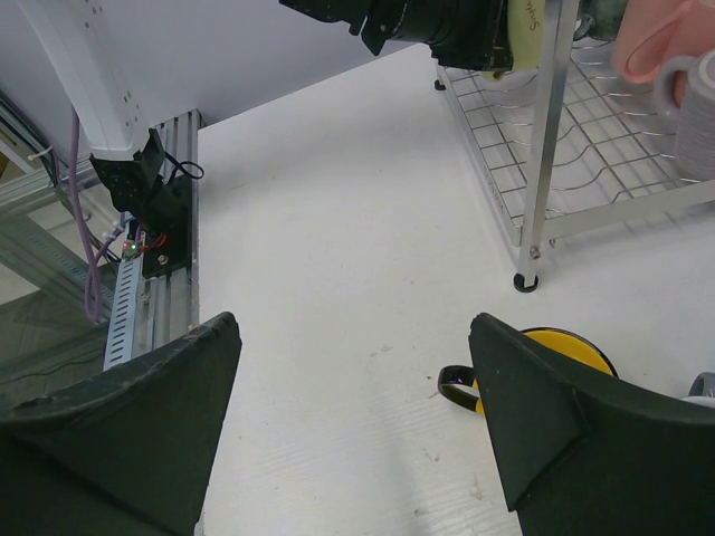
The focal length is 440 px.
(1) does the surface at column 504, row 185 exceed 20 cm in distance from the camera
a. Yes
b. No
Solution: a. Yes
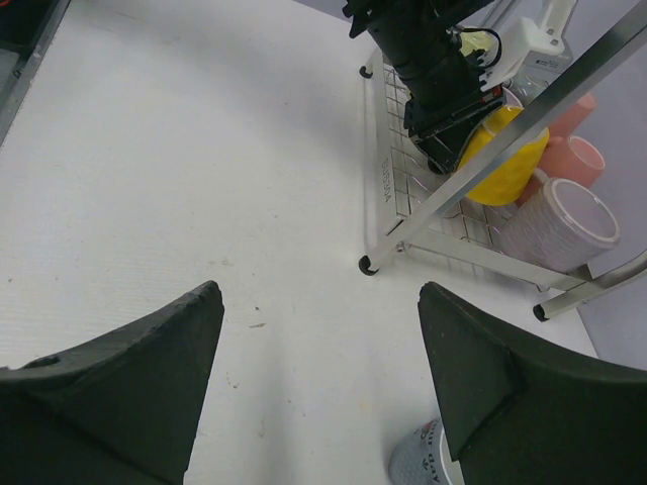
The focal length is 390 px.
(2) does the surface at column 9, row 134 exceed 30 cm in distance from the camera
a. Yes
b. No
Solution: a. Yes
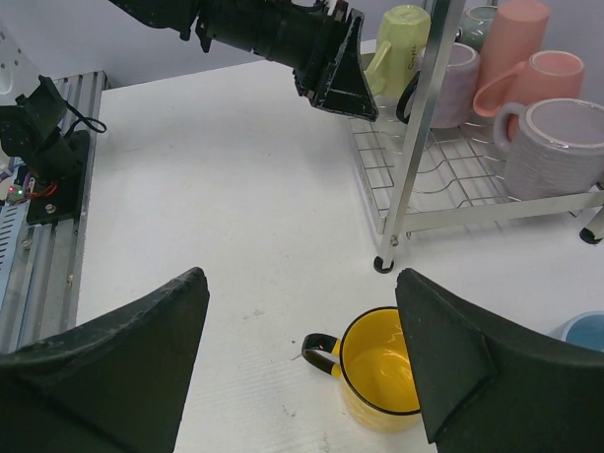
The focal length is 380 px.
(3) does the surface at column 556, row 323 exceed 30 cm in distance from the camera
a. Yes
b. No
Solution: a. Yes
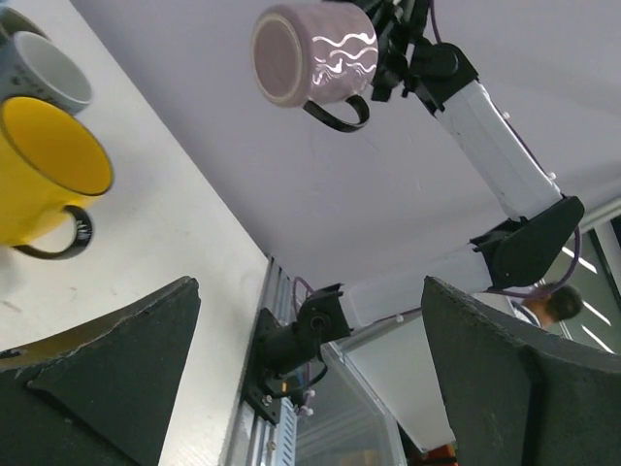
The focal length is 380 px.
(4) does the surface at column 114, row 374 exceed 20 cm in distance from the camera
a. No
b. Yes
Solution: a. No
